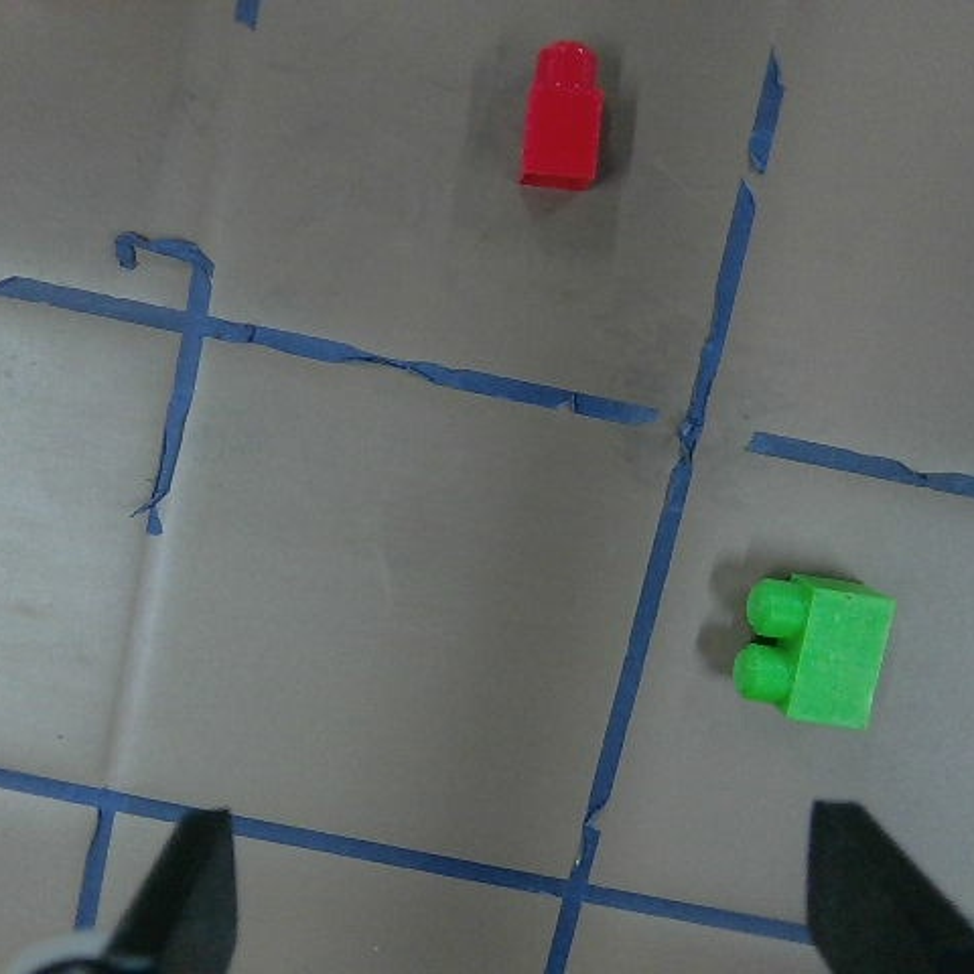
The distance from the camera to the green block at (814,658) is 425 mm.
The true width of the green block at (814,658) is 57 mm.
